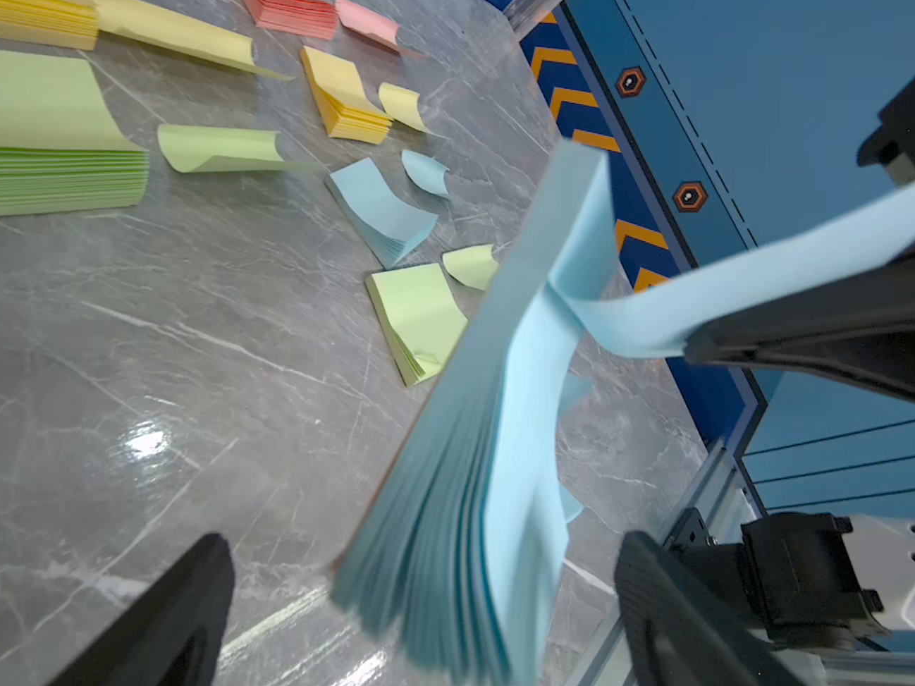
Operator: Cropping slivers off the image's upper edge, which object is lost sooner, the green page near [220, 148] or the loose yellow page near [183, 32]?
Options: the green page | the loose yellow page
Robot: the loose yellow page
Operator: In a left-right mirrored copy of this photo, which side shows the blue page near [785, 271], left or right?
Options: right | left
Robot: left
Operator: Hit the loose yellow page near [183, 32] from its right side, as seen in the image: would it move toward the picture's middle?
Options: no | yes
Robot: no
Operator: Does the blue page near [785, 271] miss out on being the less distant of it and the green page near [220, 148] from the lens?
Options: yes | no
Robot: no
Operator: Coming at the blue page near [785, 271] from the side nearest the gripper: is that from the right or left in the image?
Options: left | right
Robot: left
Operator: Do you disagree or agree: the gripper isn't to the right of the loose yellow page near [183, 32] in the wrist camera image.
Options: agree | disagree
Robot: disagree
